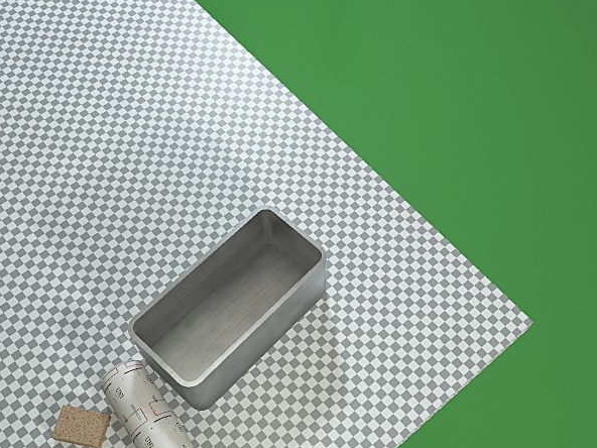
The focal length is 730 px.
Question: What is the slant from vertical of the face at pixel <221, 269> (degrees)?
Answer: 0 degrees.

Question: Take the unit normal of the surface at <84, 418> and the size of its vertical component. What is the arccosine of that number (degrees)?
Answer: 0 degrees.

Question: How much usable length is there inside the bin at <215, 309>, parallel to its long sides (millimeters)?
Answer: 212 mm.

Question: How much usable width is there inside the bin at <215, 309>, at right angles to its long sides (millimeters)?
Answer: 98 mm.

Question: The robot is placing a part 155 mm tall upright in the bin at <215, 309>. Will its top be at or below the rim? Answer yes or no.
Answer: No.

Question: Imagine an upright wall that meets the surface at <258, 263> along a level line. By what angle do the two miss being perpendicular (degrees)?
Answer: 0 degrees.

